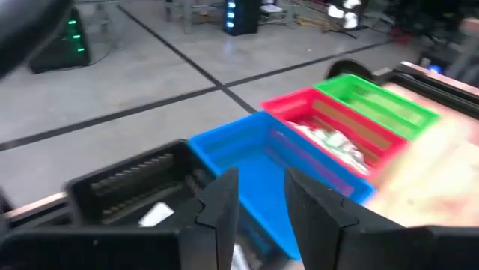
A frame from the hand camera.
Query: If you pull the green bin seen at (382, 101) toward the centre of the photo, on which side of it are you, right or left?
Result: left
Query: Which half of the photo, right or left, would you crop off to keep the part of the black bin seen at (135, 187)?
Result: right
